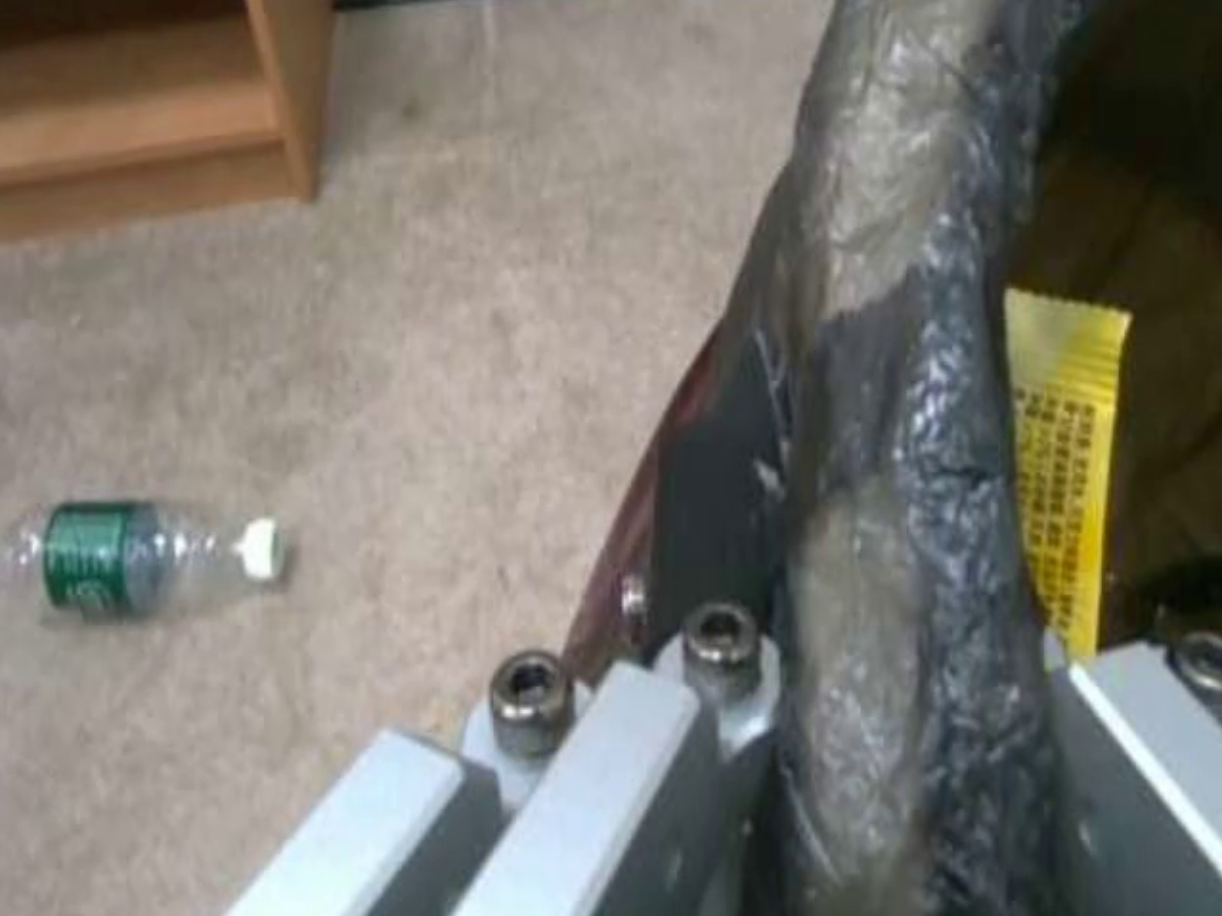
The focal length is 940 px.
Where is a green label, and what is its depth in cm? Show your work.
Location: (87, 532)
Edges: (42, 556), (124, 560)
Size in pixels = √((124 − 42)² + (560 − 556)²) = 82 px
Actual size ≈ 5.5 cm
Depth = focal length × actual size / size in pixels = 940 × 5.5 / 82 = 63.0 cm
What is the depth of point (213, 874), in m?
0.535
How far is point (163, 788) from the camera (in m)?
0.568
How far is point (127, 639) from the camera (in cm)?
63.1
